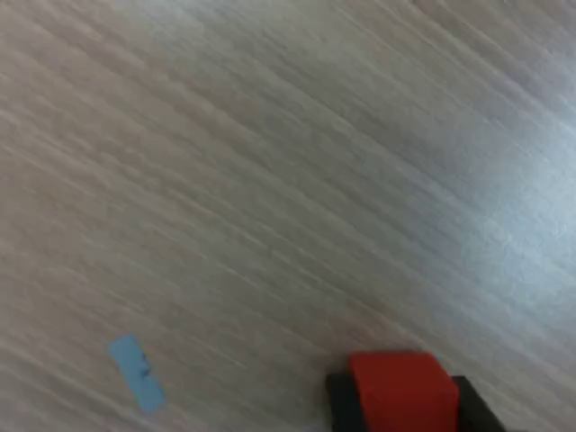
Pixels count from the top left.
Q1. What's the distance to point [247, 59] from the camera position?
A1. 5.9 inches

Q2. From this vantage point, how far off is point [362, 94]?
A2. 6.1 inches

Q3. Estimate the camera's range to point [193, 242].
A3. 6.1 inches

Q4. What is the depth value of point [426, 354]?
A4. 6.5 inches

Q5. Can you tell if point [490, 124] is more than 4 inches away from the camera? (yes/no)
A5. yes

